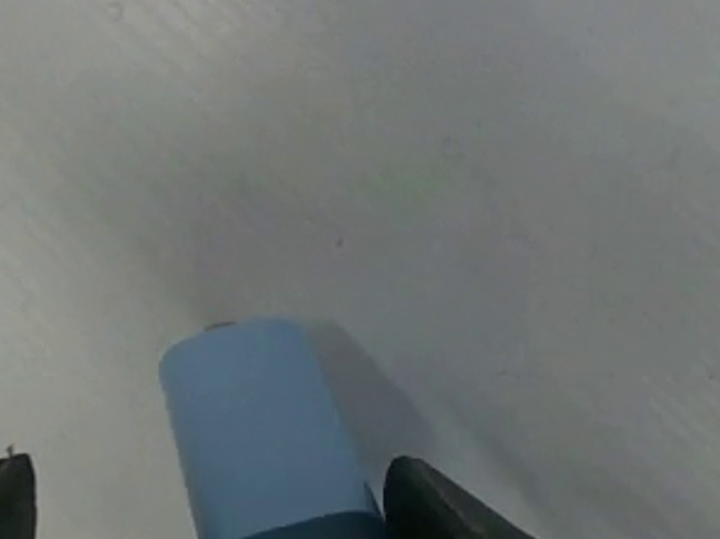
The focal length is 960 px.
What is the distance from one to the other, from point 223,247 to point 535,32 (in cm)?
6.6

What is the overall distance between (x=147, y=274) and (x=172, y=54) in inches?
1.67

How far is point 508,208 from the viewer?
167 mm

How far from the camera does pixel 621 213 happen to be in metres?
0.16

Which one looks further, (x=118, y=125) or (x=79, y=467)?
(x=79, y=467)

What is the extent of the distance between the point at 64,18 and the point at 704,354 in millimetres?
127

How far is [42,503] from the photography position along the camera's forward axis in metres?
0.21

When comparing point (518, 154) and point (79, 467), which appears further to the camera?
point (79, 467)

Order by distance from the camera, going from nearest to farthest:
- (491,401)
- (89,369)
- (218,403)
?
(218,403) < (491,401) < (89,369)

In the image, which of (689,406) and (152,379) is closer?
(689,406)

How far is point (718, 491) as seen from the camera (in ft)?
0.56

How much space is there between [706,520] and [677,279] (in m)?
0.04

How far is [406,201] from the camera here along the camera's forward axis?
0.560 feet

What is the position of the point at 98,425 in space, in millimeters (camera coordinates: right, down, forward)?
(-57, 34, 201)

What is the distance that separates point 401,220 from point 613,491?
0.06 m

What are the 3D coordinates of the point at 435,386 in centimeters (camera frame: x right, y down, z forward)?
(1.3, 2.2, 17.8)

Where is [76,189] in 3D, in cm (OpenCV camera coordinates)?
(-5.6, -1.6, 18.7)

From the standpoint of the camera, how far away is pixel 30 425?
20.6cm

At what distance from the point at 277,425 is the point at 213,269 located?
0.147 ft

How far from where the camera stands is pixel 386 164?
6.69 inches

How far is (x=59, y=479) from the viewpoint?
208 millimetres

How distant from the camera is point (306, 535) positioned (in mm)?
137

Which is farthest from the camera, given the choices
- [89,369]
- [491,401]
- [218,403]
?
[89,369]
